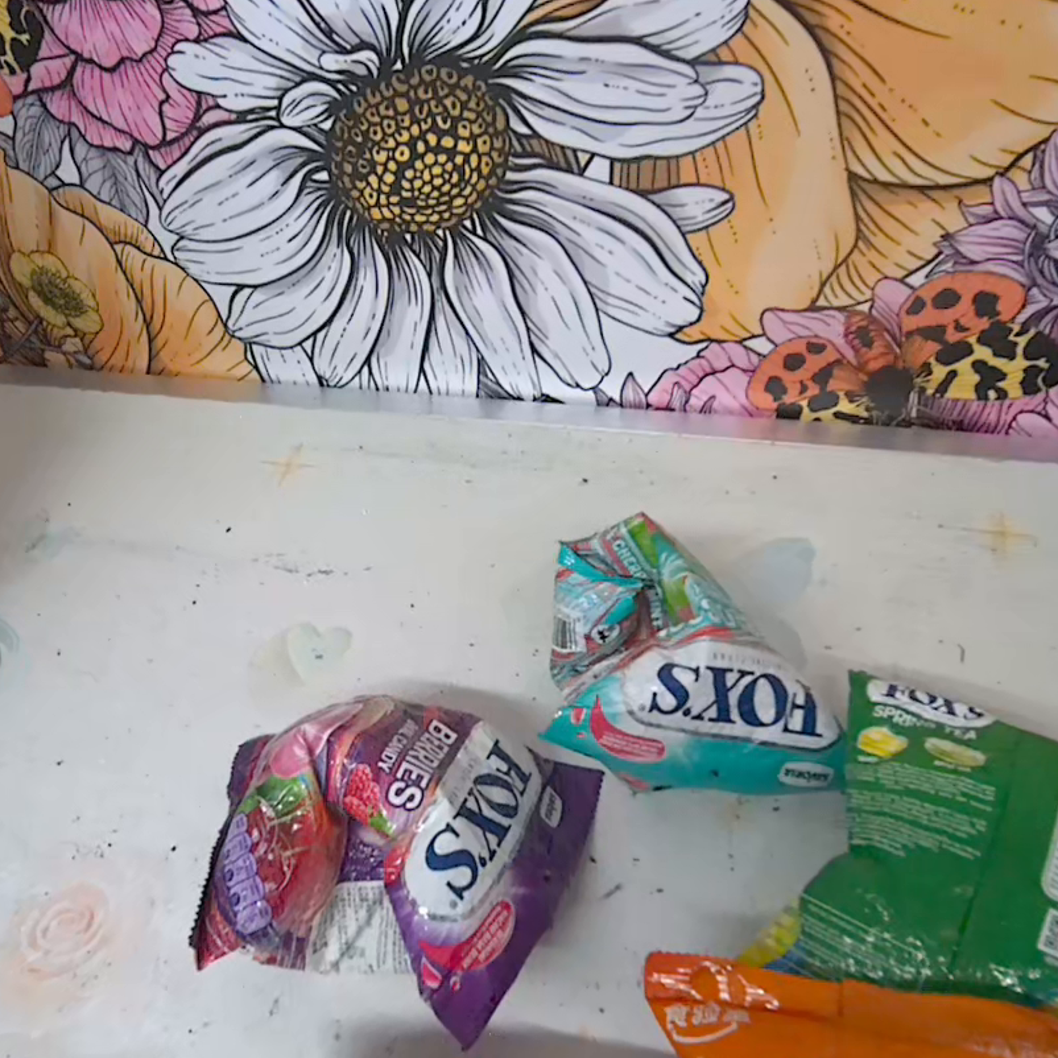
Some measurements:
Moving the green packet located at (1021, 877) only sideways to close the gap with the pink-purple packet located at (405, 829), does it go left or right? -> left
If the green packet located at (1021, 877) had been mistakenly moved to exactly where the pink-purple packet located at (405, 829) is, which way would it need to go back in the image, right or left? -> right
If you index the photo as a matrix with rows counted from the top, does the teal packet located at (687, 707) sit in a later row than the green packet located at (1021, 877)? -> no
